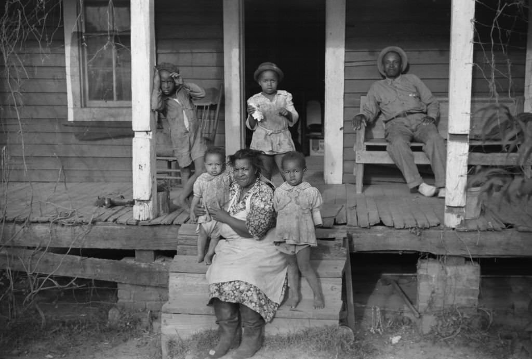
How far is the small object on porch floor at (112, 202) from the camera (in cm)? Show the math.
Edge pixels: (95, 201), (133, 204)
True span ≈ 37.9 cm
Span in the image = √((133 - 95)² + (204 - 201)²) = 38 px
Focal length ≈ 580 px
Depth = focal length × true span / span in the image = 580 × 37.9 / 38 = 578.5 cm
